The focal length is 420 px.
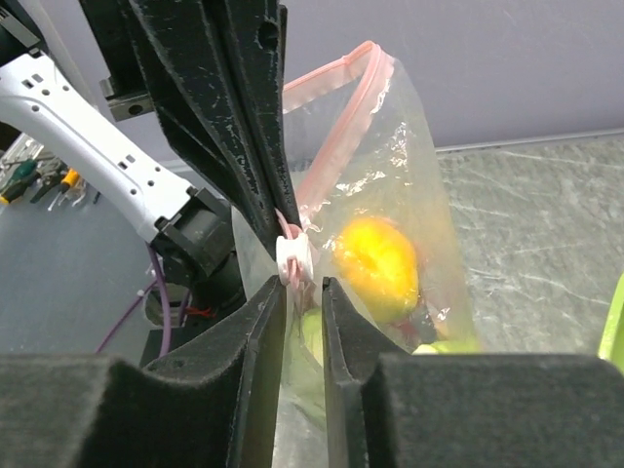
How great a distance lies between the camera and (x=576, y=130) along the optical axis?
66.3cm

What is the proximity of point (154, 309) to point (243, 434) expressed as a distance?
498mm

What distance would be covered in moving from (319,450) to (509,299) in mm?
257

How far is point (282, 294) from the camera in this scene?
5.16 inches

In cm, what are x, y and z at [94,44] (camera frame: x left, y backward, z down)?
(32.1, -62.2, -27.9)

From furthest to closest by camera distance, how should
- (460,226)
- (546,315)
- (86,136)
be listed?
(460,226)
(546,315)
(86,136)

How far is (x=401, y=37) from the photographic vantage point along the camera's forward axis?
22.83 inches

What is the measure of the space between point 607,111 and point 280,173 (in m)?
0.69

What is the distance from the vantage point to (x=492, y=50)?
58.3 centimetres

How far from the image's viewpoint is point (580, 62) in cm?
58.6

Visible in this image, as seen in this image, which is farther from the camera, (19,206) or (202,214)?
(19,206)

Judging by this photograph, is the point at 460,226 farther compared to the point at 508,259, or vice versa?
the point at 460,226

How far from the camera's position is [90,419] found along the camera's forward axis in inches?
1.26

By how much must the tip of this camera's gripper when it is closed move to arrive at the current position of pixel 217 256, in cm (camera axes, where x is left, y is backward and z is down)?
(9.3, -28.3, 0.5)

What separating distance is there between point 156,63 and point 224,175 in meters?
0.05

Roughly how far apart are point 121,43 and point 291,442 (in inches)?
14.61

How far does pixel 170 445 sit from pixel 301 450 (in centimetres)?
39.5

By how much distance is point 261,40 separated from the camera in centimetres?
14.1

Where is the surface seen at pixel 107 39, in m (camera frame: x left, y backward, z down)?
(0.073, -0.151, -0.070)

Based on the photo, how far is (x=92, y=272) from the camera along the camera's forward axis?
23.98 inches

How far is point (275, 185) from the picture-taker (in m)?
0.16

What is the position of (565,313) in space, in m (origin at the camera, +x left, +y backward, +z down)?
(-0.268, -0.438, 0.084)

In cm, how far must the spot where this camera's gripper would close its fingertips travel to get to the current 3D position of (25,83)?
37.1

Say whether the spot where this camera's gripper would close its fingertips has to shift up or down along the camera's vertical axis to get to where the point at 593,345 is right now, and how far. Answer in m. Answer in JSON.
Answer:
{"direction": "down", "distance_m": 0.093}

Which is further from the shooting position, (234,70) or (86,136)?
(86,136)

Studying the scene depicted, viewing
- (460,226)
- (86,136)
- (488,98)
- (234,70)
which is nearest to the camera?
(234,70)

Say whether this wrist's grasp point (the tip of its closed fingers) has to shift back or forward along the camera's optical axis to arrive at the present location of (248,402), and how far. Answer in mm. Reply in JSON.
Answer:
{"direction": "back", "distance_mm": 74}
